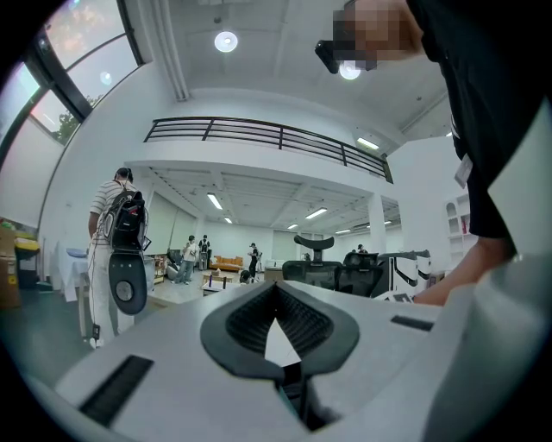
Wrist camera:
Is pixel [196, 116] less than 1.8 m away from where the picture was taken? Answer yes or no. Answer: No
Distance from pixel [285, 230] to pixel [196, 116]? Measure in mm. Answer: Roughly 5521 mm
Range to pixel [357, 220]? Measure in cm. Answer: Roughly 522.1 cm
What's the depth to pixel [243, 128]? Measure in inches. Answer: Roughly 95.5 in
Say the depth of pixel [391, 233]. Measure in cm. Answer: Roughly 458.8 cm
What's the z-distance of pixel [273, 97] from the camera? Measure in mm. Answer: Roughly 2850 mm
